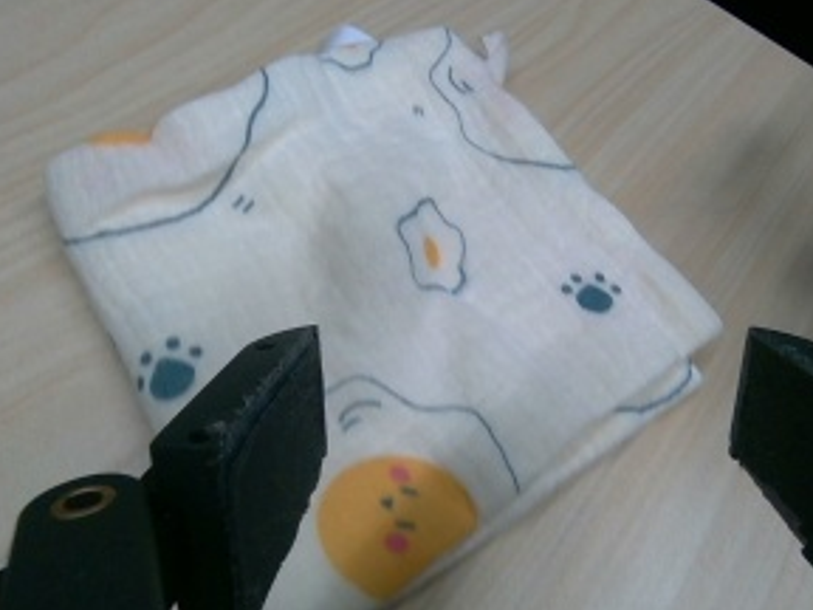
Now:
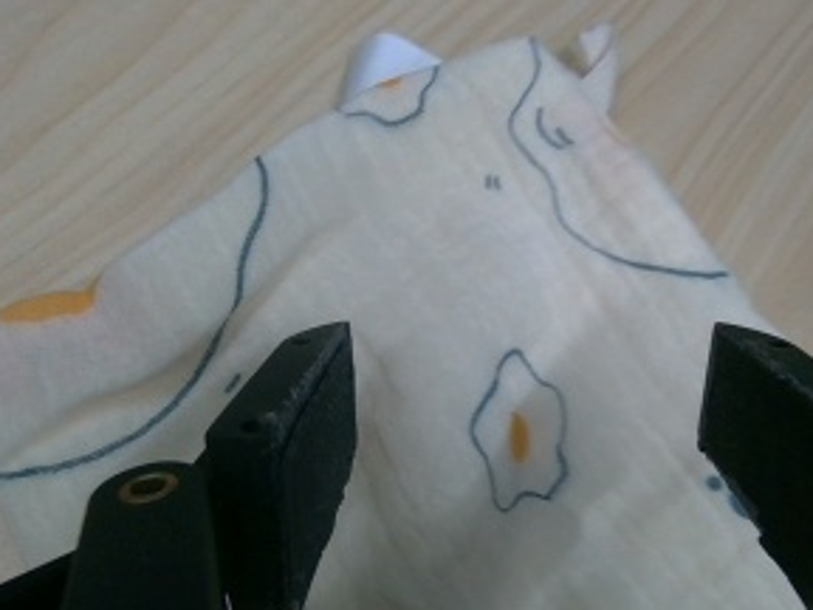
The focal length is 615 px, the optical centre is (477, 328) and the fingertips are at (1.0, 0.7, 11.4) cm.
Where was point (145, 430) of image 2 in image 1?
[179, 218]
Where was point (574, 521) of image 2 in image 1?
[471, 308]
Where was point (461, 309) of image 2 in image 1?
[394, 170]
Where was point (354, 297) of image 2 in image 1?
[322, 156]
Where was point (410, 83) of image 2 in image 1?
[363, 47]
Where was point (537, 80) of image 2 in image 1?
[449, 49]
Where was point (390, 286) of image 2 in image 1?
[347, 153]
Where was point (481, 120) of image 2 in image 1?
[410, 71]
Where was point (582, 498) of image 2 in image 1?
[476, 295]
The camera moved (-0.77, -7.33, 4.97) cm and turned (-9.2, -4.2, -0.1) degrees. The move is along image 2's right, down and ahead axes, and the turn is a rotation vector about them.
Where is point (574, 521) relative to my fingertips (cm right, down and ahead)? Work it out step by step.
Match in image 1: (471, 308)
Lens distortion: small
Without the rotation = (471, 308) rotated by (9.2, 4.2, 0.1) degrees = (517, 208)
Parallax in y = 208 - 521 = -313 px
Pixels from centre = 208 - 328 = -120 px
Depth = (focal length * move down - pixels from centre * move ahead) / parallax = (615 * (-7.33) - (-120) * 4.97) / (-313) = (-4507.95 - (-596.4)) / (-313) = -3911.55 / (-313) = 12.5 cm
Right of the camera = (x - centre x) * depth / focal length = (574 - 477) * 12.5 / 615 = 2.0 cm
Down from the camera = (y - centre y) * depth / focal length = (521 - 328) * 12.5 / 615 = 3.9 cm
Offset = (right, down, depth) - fingertips = (2.0, 3.9, 12.5) - (1.0, 0.7, 11.4) = (1.0, 3.2, 1.1) cm
If I closed now, would that point be between the fingertips? no
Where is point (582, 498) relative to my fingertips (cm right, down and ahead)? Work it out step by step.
Match in image 1: (476, 295)
Lens distortion: small
Without the rotation = (476, 295) rotated by (9.2, 4.2, 0.1) degrees = (522, 194)
Parallax in y = 194 - 498 = -304 px
Pixels from centre = 194 - 328 = -134 px
Depth = (focal length * move down - pixels from centre * move ahead) / parallax = (615 * (-7.33) - (-134) * 4.97) / (-304) = (-4507.95 - (-665.98)) / (-304) = -3841.97 / (-304) = 12.6 cm
Right of the camera = (x - centre x) * depth / focal length = (582 - 477) * 12.6 / 615 = 2.2 cm
Down from the camera = (y - centre y) * depth / focal length = (498 - 328) * 12.6 / 615 = 3.5 cm
Offset = (right, down, depth) - fingertips = (2.2, 3.5, 12.6) - (1.0, 0.7, 11.4) = (1.2, 2.8, 1.2) cm
If I closed now, would that point be between the fingertips? no
